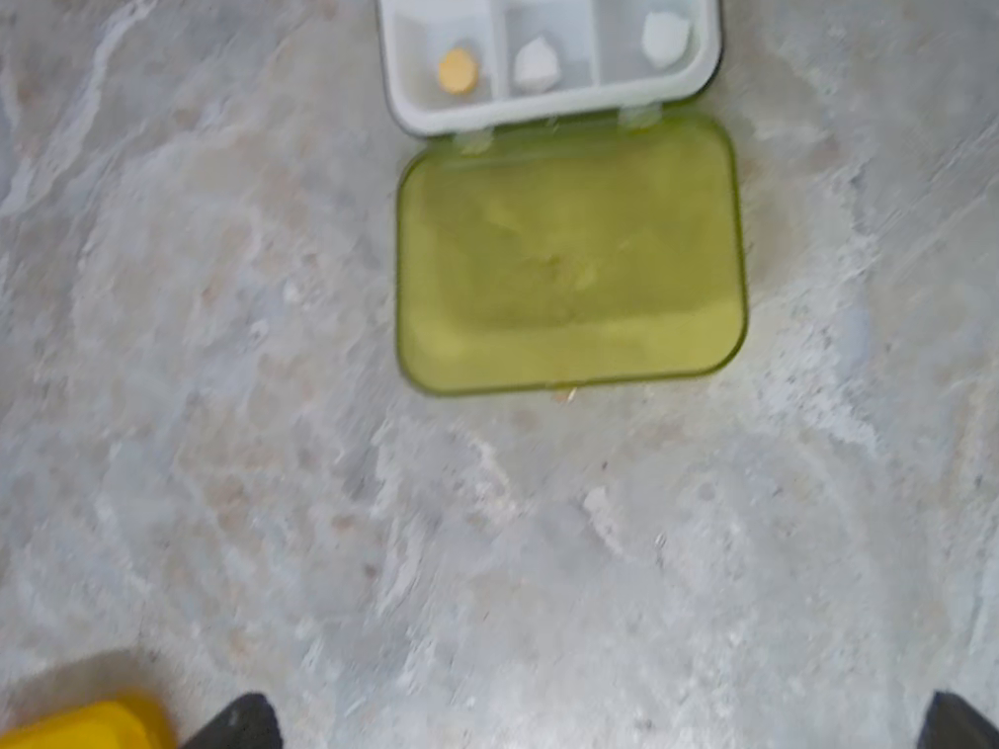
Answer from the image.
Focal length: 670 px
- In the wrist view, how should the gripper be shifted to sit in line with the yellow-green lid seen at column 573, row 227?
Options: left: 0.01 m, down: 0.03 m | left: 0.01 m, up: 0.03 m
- left: 0.01 m, up: 0.03 m
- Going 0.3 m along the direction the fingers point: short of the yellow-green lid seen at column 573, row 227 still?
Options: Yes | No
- No
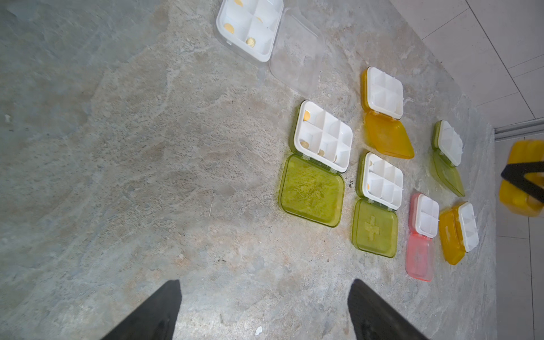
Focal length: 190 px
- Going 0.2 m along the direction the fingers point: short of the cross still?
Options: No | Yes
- No
